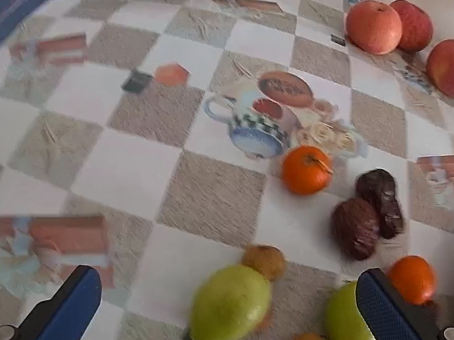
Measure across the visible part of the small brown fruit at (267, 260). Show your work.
Physical size ≈ 2.8 cm
Opposite edges: (246, 248), (284, 271)
Size in the image = √((284 − 246)² + (271 − 248)²) = 44 px
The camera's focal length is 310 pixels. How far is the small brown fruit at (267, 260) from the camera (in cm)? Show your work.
Depth = focal length × physical size / size in the image = 310 × 2.8 / 44 = 19.7 cm
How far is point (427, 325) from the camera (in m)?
0.069
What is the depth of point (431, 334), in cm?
6.4
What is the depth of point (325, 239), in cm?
21.4
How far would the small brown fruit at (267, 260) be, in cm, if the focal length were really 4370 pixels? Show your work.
Depth = focal length × physical size / size in the image = 4370 × 2.8 / 44 = 278.1 cm
